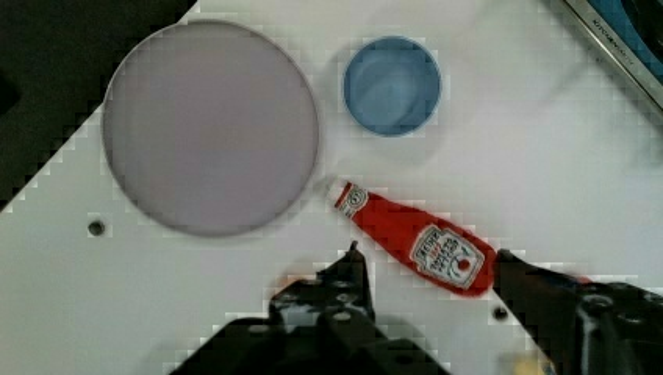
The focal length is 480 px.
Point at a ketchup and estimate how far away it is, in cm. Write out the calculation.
Position in the image: (415, 236)
Opposite edges: (403, 264), (429, 213)
Size in pixels = sqrt((429 - 403)^2 + (264 - 213)^2) = 57 px
Actual size: about 6.4 cm
Depth = focal length * actual size / size in pixels = 480 * 6.4 / 57 = 53.9 cm
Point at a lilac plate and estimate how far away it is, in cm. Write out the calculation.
Position in the image: (208, 124)
Opposite edges: (102, 128), (318, 128)
Size in pixels = 318 - 102 = 216 px
Actual size: about 23.7 cm
Depth = focal length * actual size / size in pixels = 480 * 23.7 / 216 = 52.7 cm
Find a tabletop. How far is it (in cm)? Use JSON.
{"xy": [548, 157], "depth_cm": 57.3}
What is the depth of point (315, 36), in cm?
57.4
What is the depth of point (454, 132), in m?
0.571
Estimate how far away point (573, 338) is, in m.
0.127
